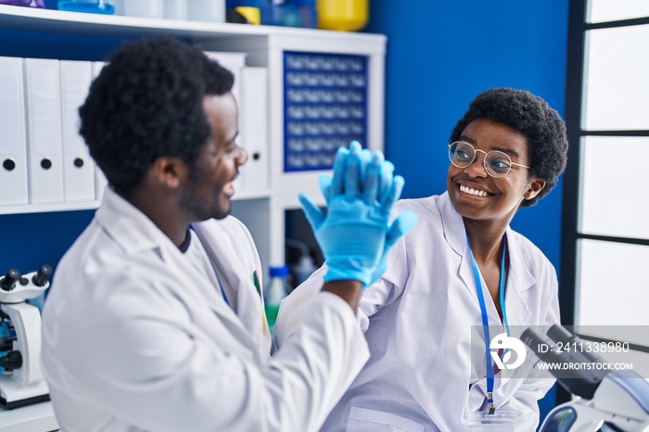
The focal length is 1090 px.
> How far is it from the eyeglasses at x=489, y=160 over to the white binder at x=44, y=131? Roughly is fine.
~0.9m
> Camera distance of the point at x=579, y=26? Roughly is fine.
~2.5m
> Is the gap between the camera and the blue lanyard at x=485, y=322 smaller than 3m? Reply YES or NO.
YES
